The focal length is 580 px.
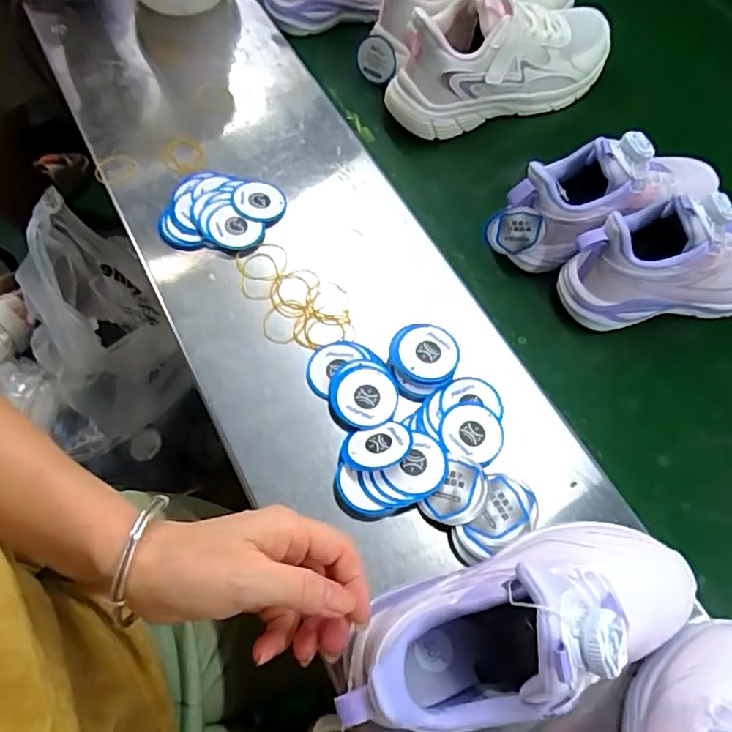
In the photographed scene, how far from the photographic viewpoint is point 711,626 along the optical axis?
0.364 m

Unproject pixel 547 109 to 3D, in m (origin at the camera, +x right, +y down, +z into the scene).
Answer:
(0.197, -0.279, 0.629)

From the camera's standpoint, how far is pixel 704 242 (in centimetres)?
44.6

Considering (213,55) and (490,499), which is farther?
(213,55)

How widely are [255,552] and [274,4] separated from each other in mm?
618

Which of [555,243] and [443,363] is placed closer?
[443,363]

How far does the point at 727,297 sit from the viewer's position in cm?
50.0

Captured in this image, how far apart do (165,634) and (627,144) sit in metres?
0.550

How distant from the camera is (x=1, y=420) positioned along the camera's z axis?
335mm

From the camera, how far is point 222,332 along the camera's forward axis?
47.3 centimetres

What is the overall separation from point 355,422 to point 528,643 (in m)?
0.194

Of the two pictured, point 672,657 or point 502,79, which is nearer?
point 672,657

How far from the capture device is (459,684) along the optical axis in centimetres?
33.3

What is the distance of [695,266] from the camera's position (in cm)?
45.7

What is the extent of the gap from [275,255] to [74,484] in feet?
0.870

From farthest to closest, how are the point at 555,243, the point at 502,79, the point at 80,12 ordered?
the point at 80,12, the point at 502,79, the point at 555,243

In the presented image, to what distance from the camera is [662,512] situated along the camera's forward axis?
45.2 cm

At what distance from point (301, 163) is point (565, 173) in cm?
24.6

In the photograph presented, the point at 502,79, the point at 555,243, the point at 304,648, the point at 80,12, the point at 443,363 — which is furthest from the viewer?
the point at 80,12

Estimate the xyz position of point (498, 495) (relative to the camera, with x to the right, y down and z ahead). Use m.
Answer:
(0.094, 0.091, 0.407)

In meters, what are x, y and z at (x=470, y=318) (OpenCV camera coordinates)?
(0.088, -0.041, 0.489)

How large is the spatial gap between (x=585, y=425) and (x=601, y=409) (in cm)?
2.2

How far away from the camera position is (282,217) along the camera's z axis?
1.722 ft
